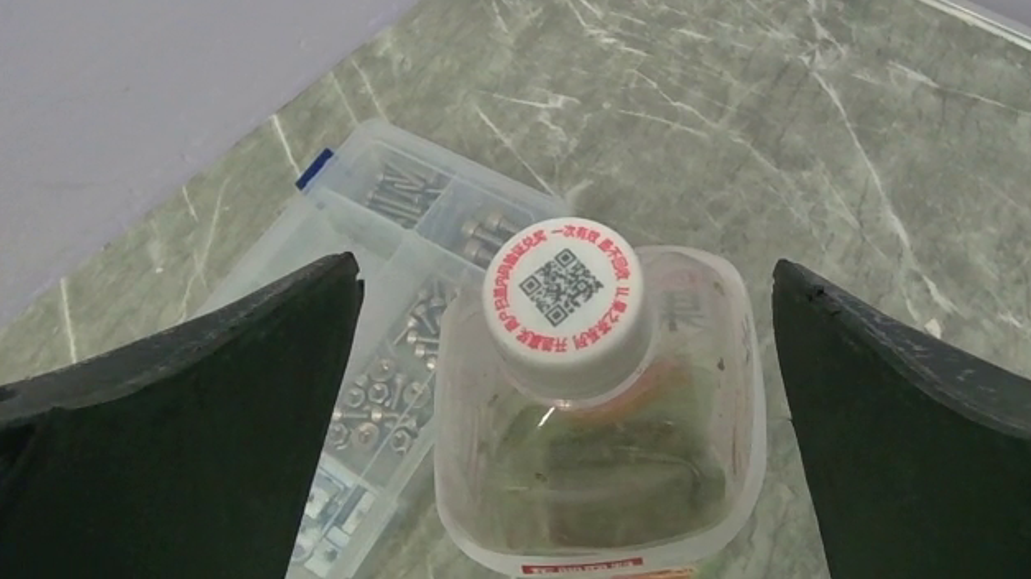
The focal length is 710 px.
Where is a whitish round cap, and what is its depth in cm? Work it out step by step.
Position in the image: (568, 323)
Endpoints: (549, 221), (584, 400)
Span in the image = √((584 − 549)² + (400 − 221)²) = 182 px
Real span ≈ 3.2 cm
Distance = focal length × real span / span in the image = 710 × 3.2 / 182 = 12.5 cm
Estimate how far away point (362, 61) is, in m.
0.476
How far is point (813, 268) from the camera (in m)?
0.365
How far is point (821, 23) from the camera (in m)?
0.453
